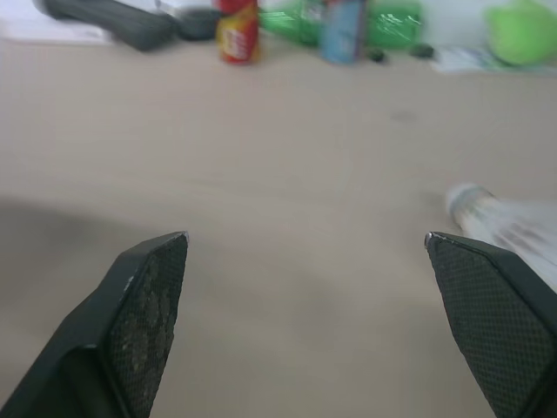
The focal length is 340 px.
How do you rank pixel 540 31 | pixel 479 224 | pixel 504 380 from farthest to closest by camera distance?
pixel 540 31, pixel 479 224, pixel 504 380

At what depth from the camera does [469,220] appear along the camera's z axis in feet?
0.66

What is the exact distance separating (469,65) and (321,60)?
19.5 cm

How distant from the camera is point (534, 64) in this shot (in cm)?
43.3

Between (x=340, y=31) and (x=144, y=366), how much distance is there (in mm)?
467

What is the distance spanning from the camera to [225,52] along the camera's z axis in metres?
0.45

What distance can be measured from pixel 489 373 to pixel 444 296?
0.079ft

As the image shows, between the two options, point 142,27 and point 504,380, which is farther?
point 142,27

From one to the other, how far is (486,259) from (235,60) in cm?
44.3

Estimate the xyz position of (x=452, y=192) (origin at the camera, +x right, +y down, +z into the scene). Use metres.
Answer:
(0.122, -0.013, 0.236)

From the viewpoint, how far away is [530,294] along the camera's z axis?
0.205ft

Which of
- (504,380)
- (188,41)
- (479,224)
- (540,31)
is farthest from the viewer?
(188,41)

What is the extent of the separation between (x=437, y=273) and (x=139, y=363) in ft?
0.27

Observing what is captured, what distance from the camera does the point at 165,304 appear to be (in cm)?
7.9

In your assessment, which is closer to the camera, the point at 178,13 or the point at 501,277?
the point at 501,277

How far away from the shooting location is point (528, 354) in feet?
0.20

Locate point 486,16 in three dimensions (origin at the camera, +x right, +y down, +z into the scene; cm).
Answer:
(29.4, -27.3, 47.2)

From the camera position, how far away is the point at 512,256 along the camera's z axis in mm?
73

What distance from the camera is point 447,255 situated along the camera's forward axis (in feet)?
0.30

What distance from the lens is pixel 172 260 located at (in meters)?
0.09

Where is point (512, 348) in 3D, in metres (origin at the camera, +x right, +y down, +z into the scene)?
(0.045, 0.026, 0.064)

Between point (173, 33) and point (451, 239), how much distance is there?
21.83 inches
